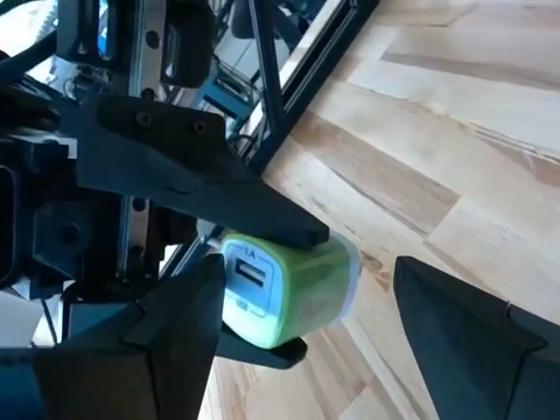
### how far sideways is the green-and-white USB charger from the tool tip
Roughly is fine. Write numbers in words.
Seven millimetres left

